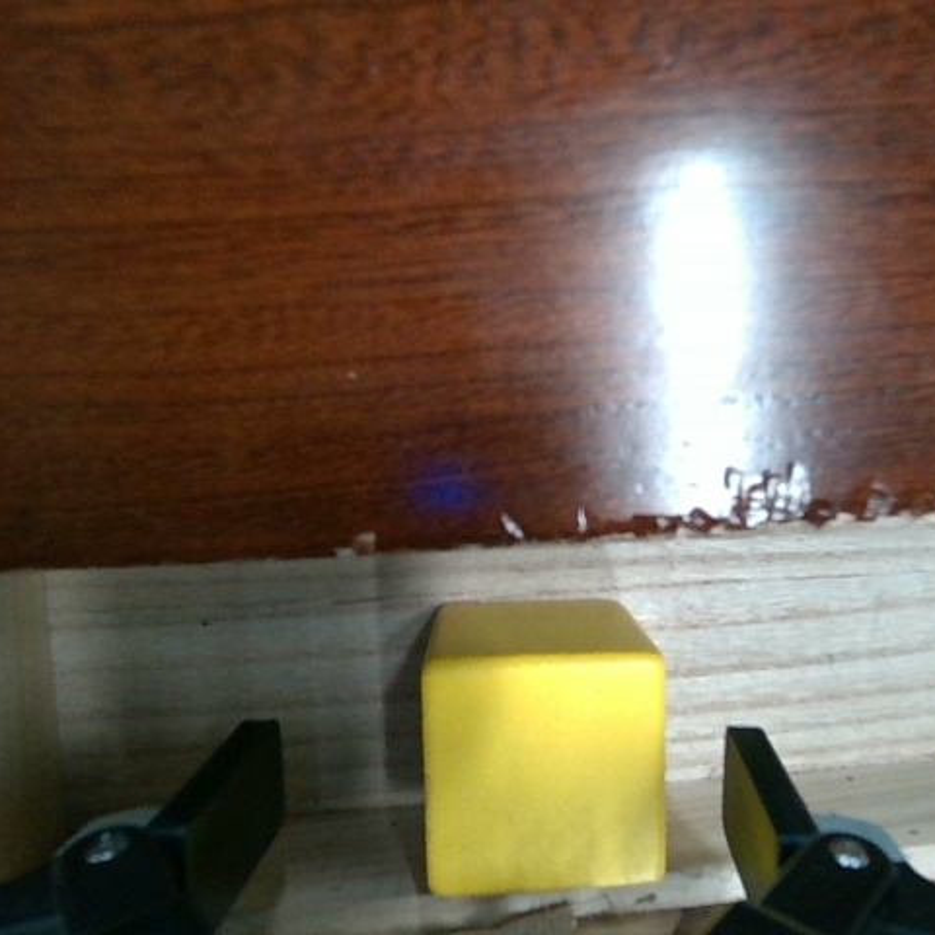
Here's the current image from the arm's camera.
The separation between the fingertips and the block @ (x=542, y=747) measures 0.6 inches.
